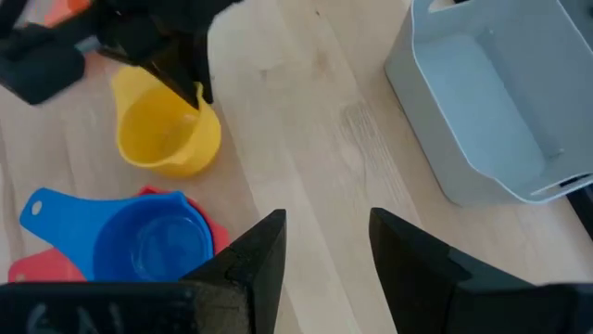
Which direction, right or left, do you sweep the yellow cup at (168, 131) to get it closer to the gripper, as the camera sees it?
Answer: right
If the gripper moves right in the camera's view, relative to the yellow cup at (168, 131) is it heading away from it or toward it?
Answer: away from it
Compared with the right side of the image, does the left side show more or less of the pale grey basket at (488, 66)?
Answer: less
